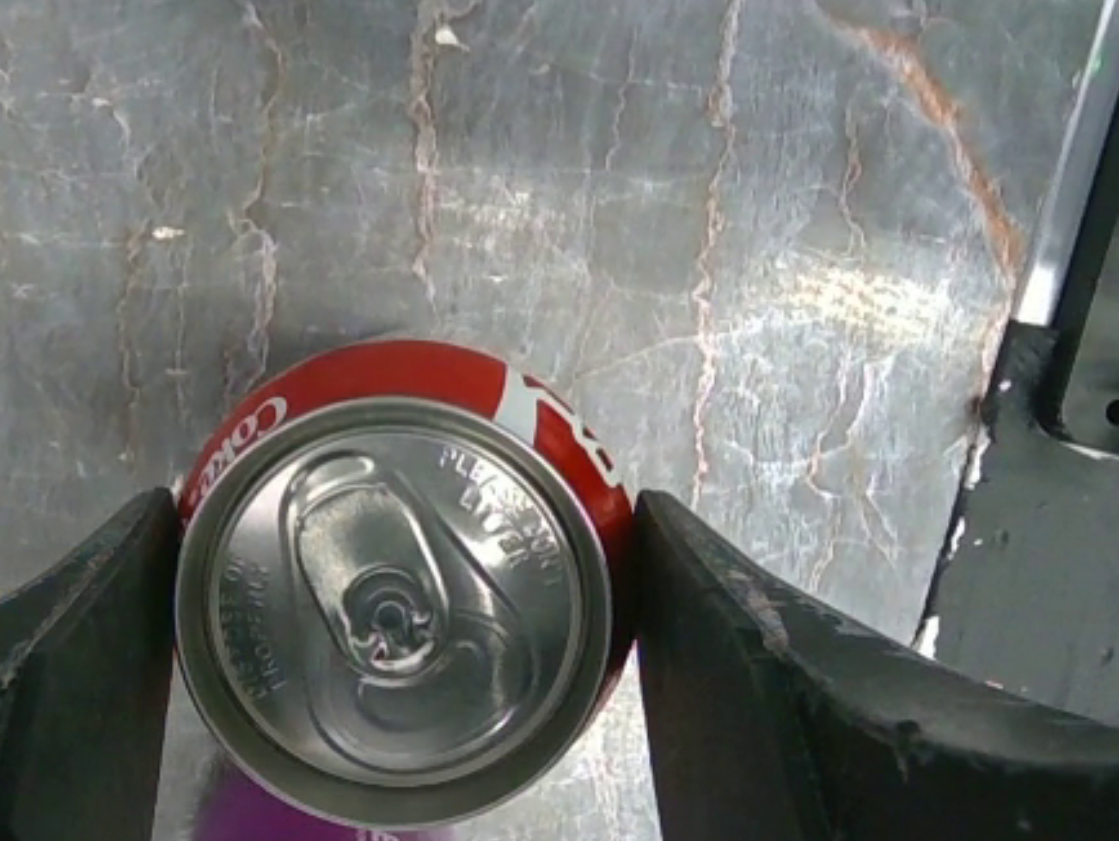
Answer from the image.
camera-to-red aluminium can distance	5.0 inches.
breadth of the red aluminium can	2.3 inches.
